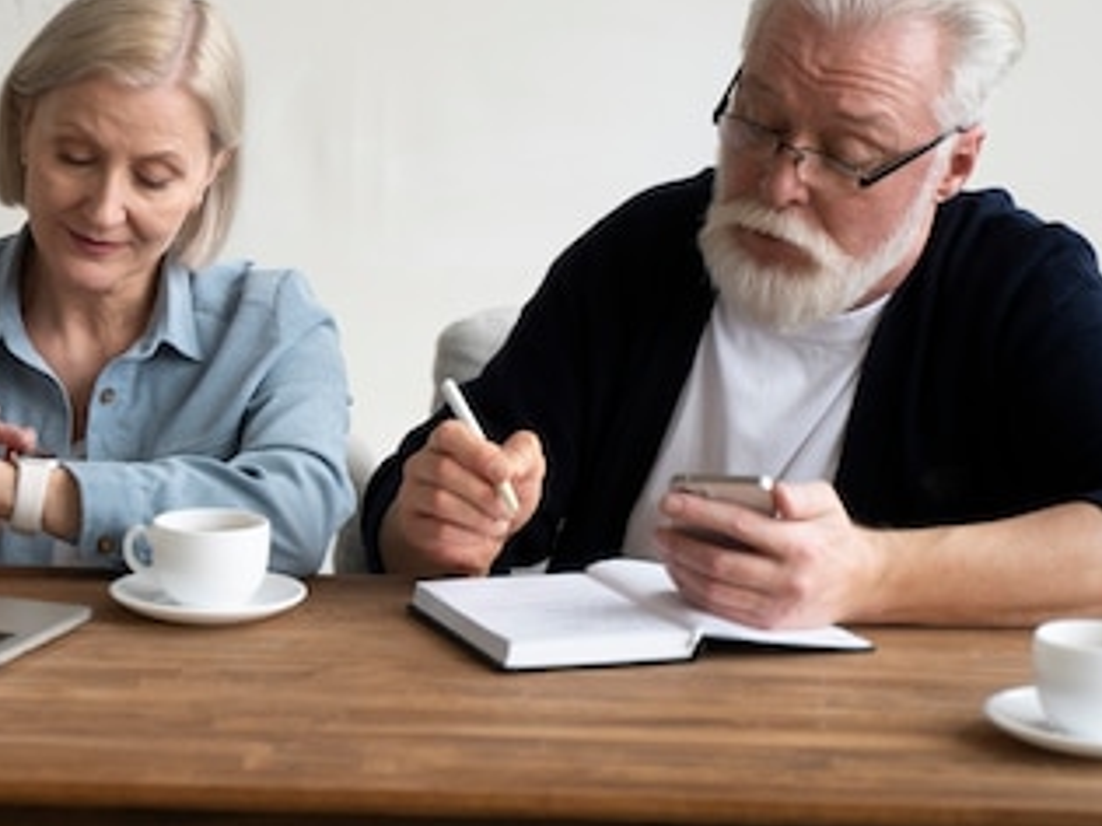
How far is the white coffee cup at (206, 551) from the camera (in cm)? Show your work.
Endpoints: (124, 557), (270, 557)
Actual size ~ 11.3 cm
Apparent size = 270 - 124 = 146 px
Focal length ~ 2270 px
Depth = focal length * actual size / apparent size = 2270 * 11.3 / 146 = 175.7 cm
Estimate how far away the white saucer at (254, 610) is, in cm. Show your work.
Endpoints: (109, 596), (307, 596)
Actual size ~ 15.5 cm
Apparent size = 307 - 109 = 198 px
Depth = focal length * actual size / apparent size = 2270 * 15.5 / 198 = 177.7 cm
